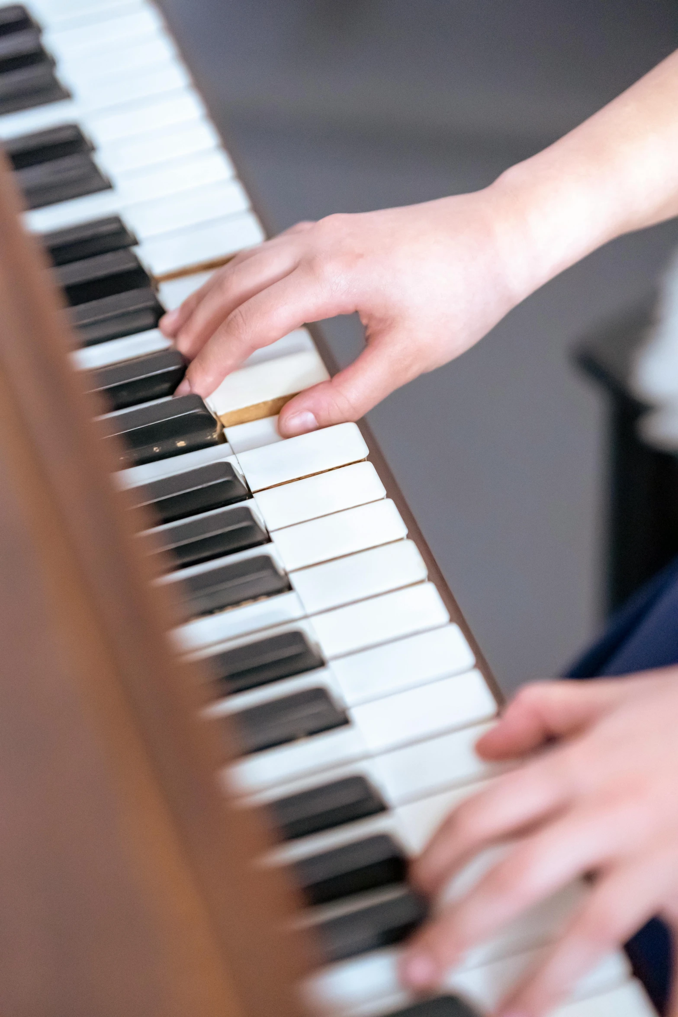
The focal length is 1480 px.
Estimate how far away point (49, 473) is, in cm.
49.9
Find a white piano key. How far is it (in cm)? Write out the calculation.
Pixel: (377, 769)
Edges: (225, 773), (495, 765)
Size in pixels = √((495 − 225)² + (773 − 765)²) = 270 px
Actual size ≈ 10.0 cm
Depth = focal length × actual size ÷ size in pixels = 1480 × 10.0 ÷ 270 = 54.8 cm
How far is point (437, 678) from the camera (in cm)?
57.0
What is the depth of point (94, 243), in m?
0.694
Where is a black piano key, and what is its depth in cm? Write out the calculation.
Pixel: (192, 491)
Edges: (134, 503), (244, 482)
Size in pixels = √((244 − 134)² + (503 − 482)²) = 112 px
Actual size ≈ 4.6 cm
Depth = focal length × actual size ÷ size in pixels = 1480 × 4.6 ÷ 112 = 60.8 cm
